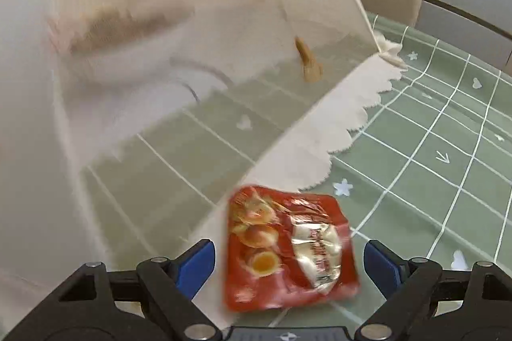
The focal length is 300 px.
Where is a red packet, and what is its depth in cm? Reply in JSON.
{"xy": [289, 250], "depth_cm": 15.1}
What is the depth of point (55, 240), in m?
0.103
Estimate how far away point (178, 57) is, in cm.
29.5
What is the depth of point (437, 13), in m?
0.900
